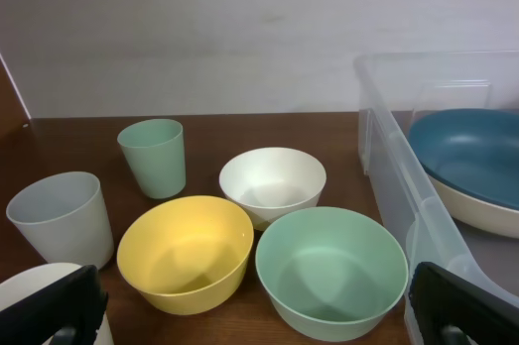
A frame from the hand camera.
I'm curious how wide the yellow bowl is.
About 0.106 m.
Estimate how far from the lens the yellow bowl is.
That's 0.311 m.
